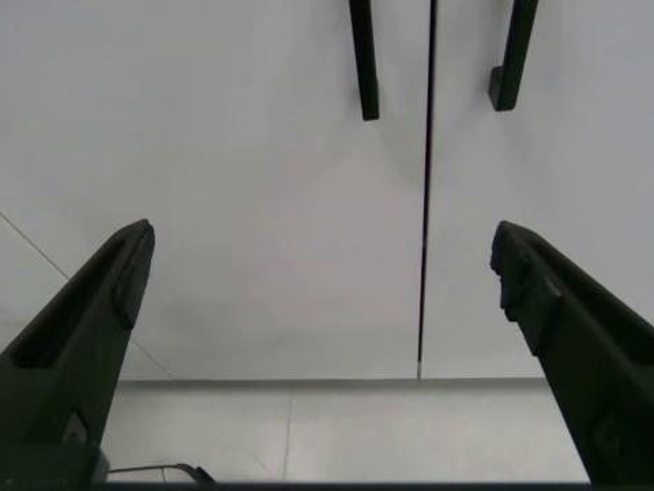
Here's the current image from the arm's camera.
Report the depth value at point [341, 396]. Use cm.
approximately 75.4 centimeters
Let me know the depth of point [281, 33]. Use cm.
approximately 26.5 centimeters
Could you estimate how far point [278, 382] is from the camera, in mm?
approximately 783 millimeters
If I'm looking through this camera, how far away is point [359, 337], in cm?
approximately 56.2 centimeters
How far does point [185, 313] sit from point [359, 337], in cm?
approximately 21.5 centimeters
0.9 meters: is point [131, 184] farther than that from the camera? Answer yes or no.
no
